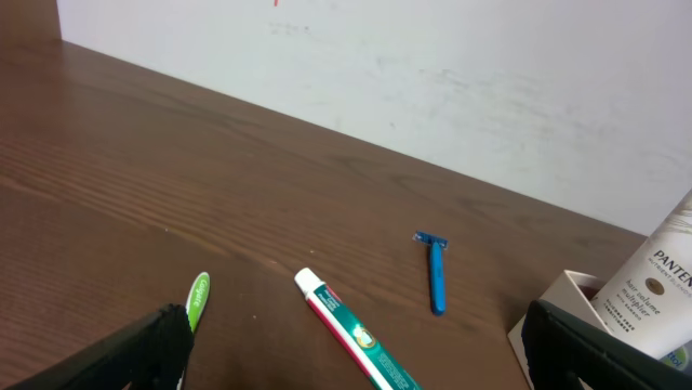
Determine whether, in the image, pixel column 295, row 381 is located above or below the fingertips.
below
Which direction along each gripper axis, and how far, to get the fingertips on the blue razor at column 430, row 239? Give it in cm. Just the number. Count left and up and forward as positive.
[-9.5, -15.4, 27.5]
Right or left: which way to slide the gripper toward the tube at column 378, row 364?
right
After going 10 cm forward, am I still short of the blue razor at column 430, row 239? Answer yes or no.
yes
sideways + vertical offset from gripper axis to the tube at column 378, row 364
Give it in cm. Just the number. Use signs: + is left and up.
[-2.2, -14.9]
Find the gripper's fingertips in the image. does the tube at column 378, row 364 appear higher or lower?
lower
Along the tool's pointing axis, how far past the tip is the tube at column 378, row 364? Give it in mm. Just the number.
103
